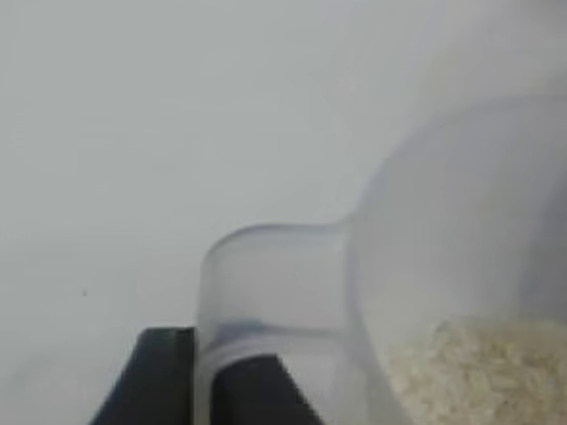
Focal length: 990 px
The distance between the lens and the spot at <106, 414> is 10 cm.
Seen from the camera, the spot at <254, 147> lies at a depth of 27 cm.
The spot at <148, 412> sits 10 cm from the camera.
A string stretched from the spot at <148, 412> to the spot at <168, 233> would measure 15 cm.
